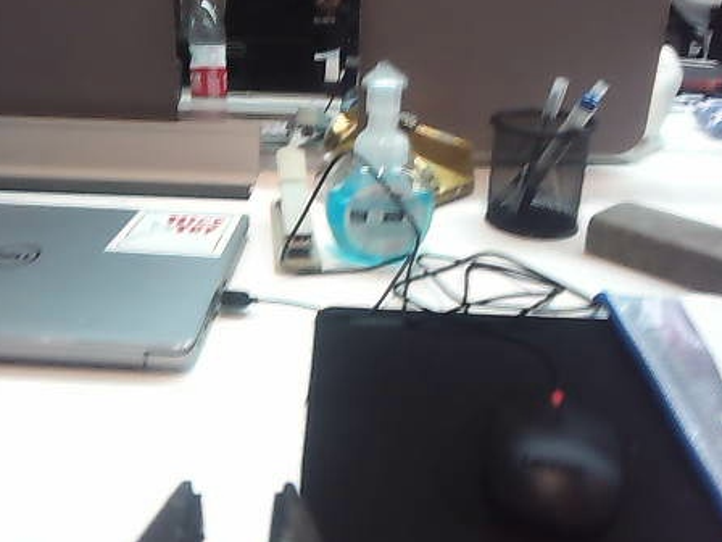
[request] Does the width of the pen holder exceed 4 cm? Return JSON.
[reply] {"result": true}
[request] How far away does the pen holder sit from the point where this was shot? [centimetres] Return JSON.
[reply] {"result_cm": 63.4}
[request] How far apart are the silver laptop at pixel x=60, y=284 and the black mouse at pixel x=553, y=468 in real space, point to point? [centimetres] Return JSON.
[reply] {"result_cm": 34.0}
